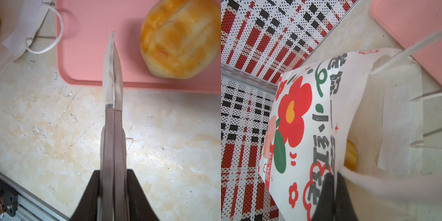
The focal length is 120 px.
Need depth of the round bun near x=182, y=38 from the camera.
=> 11.2 cm.
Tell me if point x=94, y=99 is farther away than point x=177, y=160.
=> Yes
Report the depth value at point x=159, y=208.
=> Somewhere near 19.0 cm.
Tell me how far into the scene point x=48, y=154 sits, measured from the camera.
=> Somewhere near 26.5 cm.
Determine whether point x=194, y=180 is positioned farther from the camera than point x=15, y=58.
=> No
